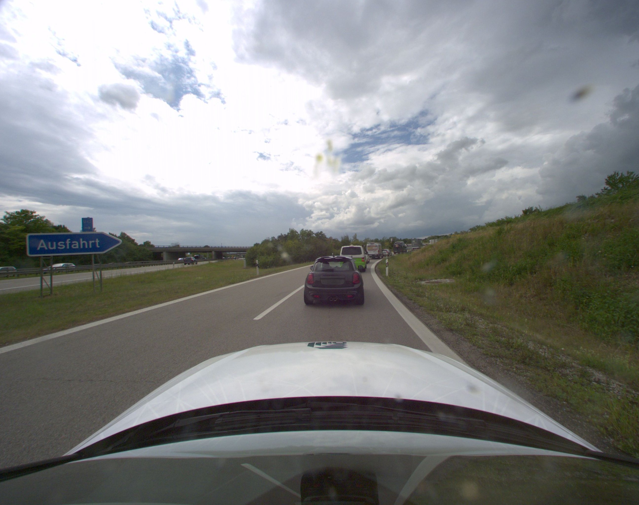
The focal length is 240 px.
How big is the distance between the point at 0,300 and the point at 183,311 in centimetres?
956

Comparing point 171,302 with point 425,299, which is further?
point 171,302

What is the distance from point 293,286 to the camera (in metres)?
10.9

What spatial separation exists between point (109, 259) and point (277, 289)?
272ft

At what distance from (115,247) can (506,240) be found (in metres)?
19.0

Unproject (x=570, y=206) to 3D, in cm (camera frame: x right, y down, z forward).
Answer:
(2785, -503, 2701)

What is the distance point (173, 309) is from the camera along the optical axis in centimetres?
666

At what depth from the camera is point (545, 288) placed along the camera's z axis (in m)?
7.04

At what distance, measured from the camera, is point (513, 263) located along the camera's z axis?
9.11m

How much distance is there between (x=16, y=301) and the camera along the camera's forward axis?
8907 millimetres

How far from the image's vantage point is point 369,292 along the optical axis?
891 cm

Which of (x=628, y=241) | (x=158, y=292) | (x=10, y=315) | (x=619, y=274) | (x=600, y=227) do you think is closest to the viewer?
(x=619, y=274)

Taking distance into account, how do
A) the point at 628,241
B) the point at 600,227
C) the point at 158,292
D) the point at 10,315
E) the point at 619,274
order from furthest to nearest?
the point at 158,292, the point at 600,227, the point at 10,315, the point at 628,241, the point at 619,274

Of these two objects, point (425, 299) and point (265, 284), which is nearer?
point (425, 299)

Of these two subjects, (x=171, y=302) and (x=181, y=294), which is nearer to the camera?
(x=171, y=302)

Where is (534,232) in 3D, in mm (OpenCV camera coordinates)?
(9685, -847, 10975)

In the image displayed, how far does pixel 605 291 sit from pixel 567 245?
133 inches

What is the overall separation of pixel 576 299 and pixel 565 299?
292 millimetres

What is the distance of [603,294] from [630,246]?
2229 mm

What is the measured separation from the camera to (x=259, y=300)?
783cm

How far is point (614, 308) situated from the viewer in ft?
15.5

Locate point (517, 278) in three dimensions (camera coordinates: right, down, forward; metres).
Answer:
(6.73, 0.95, 8.34)

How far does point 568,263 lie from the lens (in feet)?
23.9
